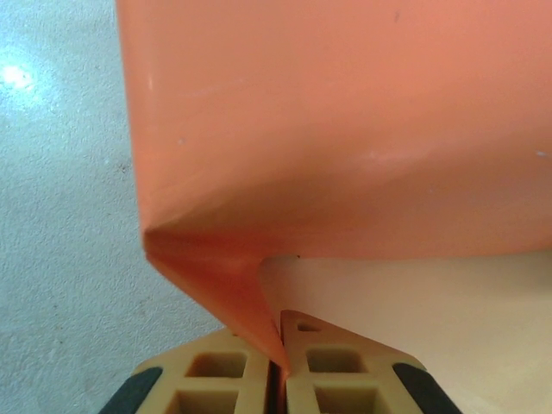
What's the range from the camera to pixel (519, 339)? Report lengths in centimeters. 10.9 centimeters.
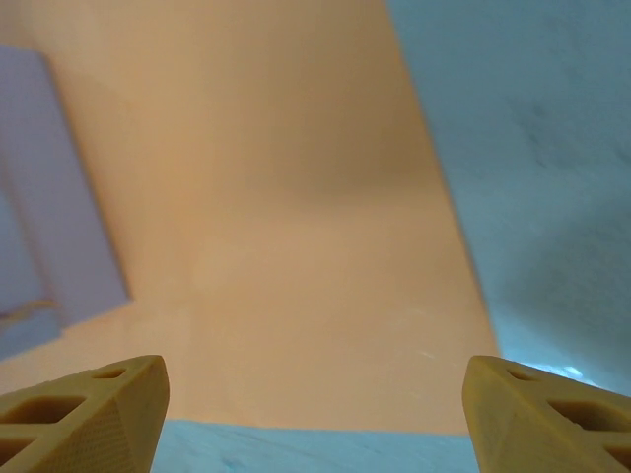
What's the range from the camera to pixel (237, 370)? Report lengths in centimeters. 17.9 centimeters.
